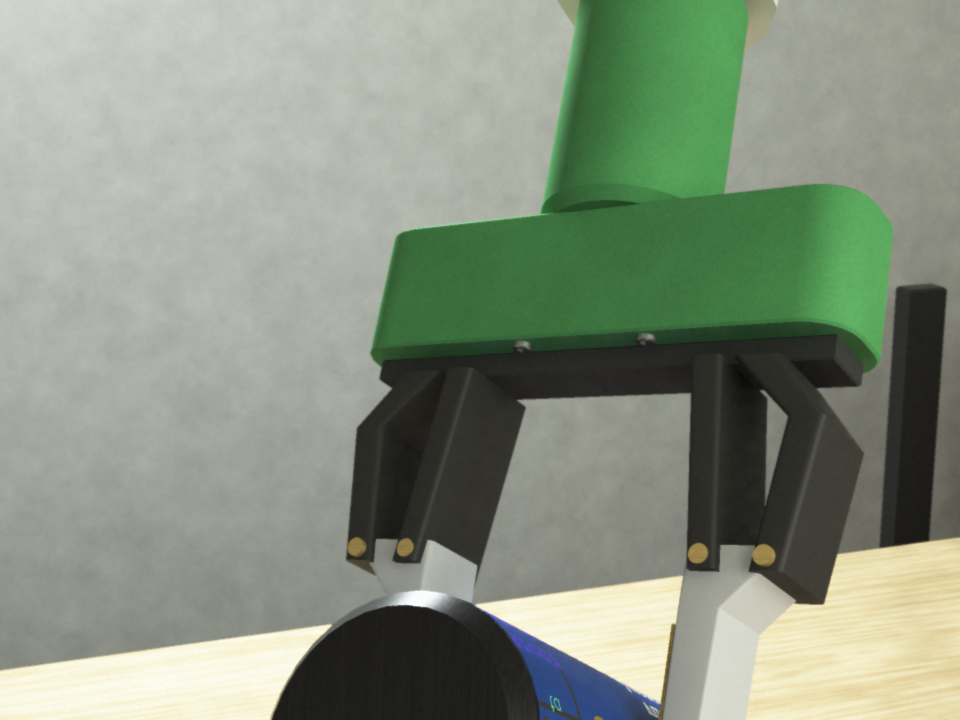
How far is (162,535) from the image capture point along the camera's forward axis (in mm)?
2834

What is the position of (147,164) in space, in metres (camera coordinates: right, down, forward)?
(-0.548, -0.322, 2.678)

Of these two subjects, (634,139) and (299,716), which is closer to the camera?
(299,716)

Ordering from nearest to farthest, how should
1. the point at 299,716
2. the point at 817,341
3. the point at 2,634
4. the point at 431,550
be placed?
the point at 299,716 → the point at 817,341 → the point at 431,550 → the point at 2,634

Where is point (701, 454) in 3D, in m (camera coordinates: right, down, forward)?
(0.049, 0.021, 0.359)

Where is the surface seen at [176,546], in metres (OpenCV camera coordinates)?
(-0.532, 0.327, 2.847)

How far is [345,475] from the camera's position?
9.592 ft

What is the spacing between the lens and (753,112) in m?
3.032

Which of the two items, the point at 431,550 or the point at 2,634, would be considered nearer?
the point at 431,550

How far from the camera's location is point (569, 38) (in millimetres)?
2876

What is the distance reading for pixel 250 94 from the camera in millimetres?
2709

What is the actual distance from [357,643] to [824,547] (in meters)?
0.105

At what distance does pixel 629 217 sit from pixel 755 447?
0.063 metres

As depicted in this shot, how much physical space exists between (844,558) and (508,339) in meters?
0.887

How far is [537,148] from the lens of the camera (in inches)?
114.30

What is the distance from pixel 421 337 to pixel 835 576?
0.845m

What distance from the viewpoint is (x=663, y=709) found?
0.344 meters

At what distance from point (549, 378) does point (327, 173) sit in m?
2.421

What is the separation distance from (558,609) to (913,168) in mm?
2260

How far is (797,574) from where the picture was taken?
0.346 m

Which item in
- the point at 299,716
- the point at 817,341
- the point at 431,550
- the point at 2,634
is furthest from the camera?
the point at 2,634

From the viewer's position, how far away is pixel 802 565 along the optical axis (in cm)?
34.7

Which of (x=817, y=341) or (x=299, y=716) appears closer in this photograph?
(x=299, y=716)
